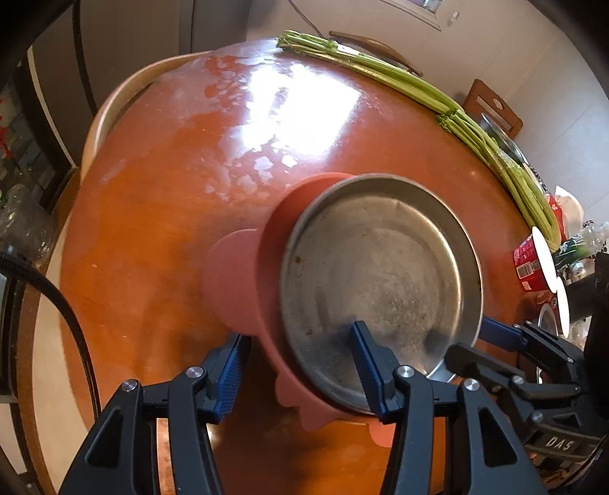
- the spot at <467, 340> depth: 4.9 in.
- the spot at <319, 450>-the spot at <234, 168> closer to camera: The spot at <319, 450>.
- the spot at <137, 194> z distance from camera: 5.7 in.
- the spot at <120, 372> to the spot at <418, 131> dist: 17.7 in.
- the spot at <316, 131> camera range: 8.6 in.
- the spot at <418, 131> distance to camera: 11.4 in.
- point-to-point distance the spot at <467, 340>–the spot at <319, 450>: 4.8 in.
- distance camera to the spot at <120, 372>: 4.0 in.
